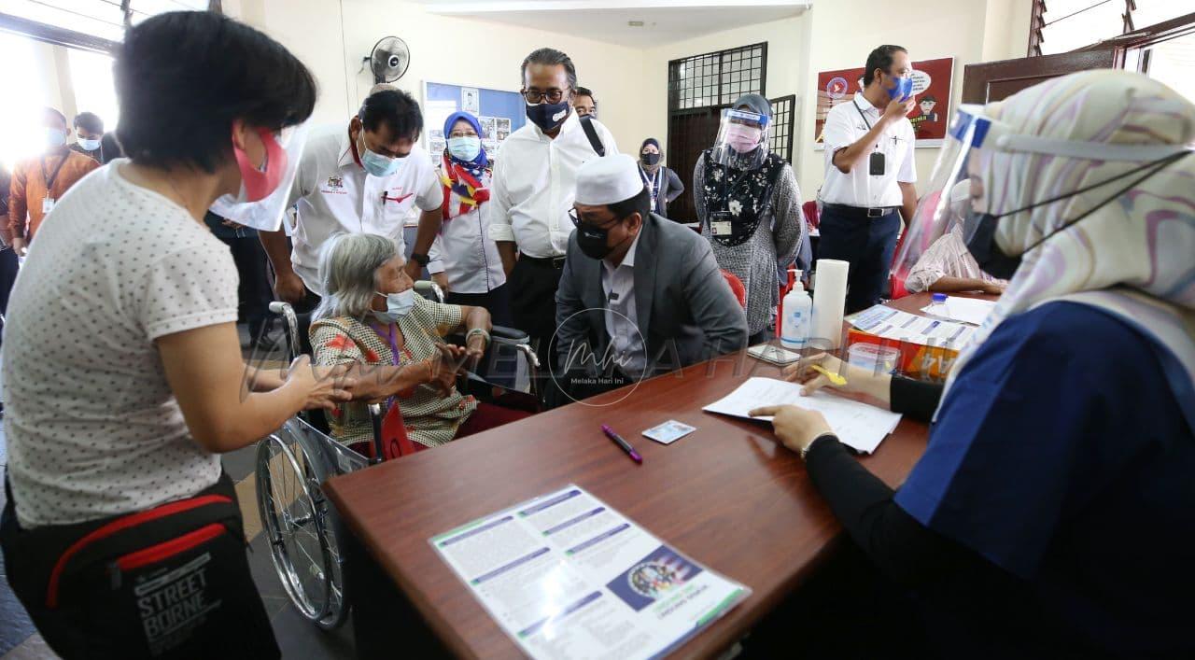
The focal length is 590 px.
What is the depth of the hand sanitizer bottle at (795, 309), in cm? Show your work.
Opposite edges: (798, 270), (793, 349)
True size parallel to the image plane ≈ 22.2 cm
Apparent size = √((798 - 793)² + (349 - 270)²) = 79 px
Depth = focal length · true size / apparent size = 590 · 22.2 / 79 = 165.8 cm
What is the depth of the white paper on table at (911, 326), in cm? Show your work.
Opposite edges: (852, 315), (965, 340)
True size parallel to the image plane ≈ 33.6 cm
Apparent size = √((965 - 852)² + (340 - 315)²) = 116 px
Depth = focal length · true size / apparent size = 590 · 33.6 / 116 = 170.9 cm
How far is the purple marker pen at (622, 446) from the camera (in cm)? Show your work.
Opposite edges: (602, 425), (642, 463)
True size parallel to the image plane ≈ 10.5 cm
Apparent size = √((642 - 602)² + (463 - 425)²) = 55 px
Depth = focal length · true size / apparent size = 590 · 10.5 / 55 = 112.6 cm
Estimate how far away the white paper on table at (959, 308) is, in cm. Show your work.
Opposite edges: (921, 310), (996, 302)
True size parallel to the image plane ≈ 25.6 cm
Apparent size = √((996 - 921)² + (310 - 302)²) = 75 px
Depth = focal length · true size / apparent size = 590 · 25.6 / 75 = 201.4 cm
